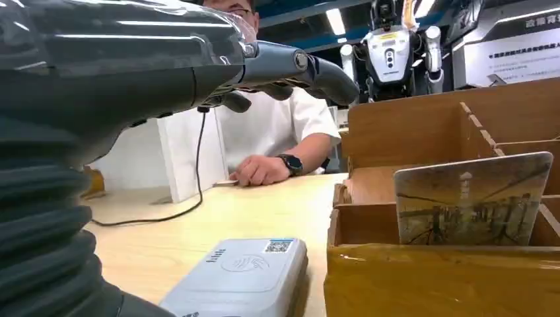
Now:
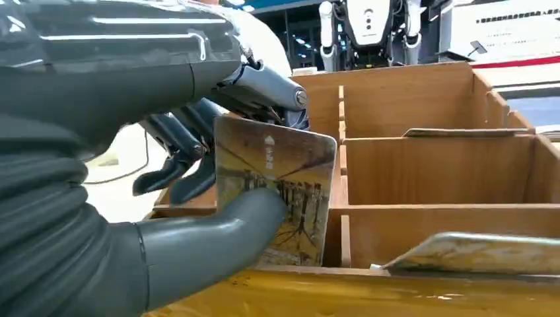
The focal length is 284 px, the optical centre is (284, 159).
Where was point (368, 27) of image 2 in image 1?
[390, 65]
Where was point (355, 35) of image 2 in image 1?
[377, 73]
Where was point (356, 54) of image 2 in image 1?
[378, 91]
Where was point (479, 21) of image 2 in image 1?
[492, 56]
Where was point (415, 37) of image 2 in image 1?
[437, 73]
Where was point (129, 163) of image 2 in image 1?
[181, 201]
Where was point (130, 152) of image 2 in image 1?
[182, 190]
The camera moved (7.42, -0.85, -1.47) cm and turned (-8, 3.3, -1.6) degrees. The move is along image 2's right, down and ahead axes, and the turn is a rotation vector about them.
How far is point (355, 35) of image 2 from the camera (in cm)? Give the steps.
In image 1: (377, 73)
Lens distortion: small
With the camera's turn undone = (377, 73) rotated by (8, -3.3, 1.6) degrees = (367, 32)
Shift in x = 367 - 355 = 12 px
Pixels from centre = 367 - 284 = 83 px
Depth = (focal length * move right - pixels from centre * move ahead) / shift = (284 * 7.42 - 83 * (-1.47)) / 12 = (2107.28 - (-122.01)) / 12 = 2229.29 / 12 = 185.8 cm
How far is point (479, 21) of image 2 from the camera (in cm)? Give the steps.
In image 1: (492, 56)
Lens distortion: small
With the camera's turn undone = (492, 56) rotated by (8, -3.3, 1.6) degrees = (483, 20)
Shift in x = 483 - 479 = 4 px, too small to triangulate
Depth by eye ~ 554.8 cm
